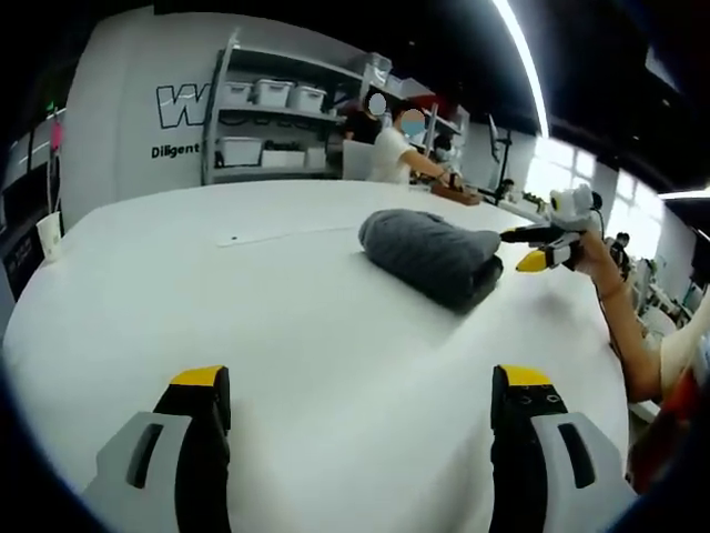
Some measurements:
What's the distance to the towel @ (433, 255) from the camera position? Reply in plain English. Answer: In this image, the depth of the towel @ (433, 255) is roughly 254 millimeters.
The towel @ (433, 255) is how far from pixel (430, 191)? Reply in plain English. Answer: As the crow flies, pixel (430, 191) to the towel @ (433, 255) is 1202 millimeters.
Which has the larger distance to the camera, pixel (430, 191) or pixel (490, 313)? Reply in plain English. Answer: Of pixel (430, 191) and pixel (490, 313), the more distant from the viewpoint is pixel (430, 191).
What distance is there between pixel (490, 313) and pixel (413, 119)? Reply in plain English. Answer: The straight-line distance between pixel (490, 313) and pixel (413, 119) is 1563 millimeters.
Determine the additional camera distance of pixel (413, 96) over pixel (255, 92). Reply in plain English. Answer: Measured from the camera, pixel (413, 96) sits behind pixel (255, 92) by 1888 millimeters.
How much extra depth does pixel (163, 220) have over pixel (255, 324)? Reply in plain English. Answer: From the viewpoint, pixel (163, 220) is farther than pixel (255, 324) by approximately 178 millimeters.
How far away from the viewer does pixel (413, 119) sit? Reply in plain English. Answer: The distance between the lens and pixel (413, 119) is 1371 millimeters.
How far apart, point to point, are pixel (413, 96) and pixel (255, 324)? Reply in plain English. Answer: Pixel (413, 96) and pixel (255, 324) are 4583 millimeters apart.
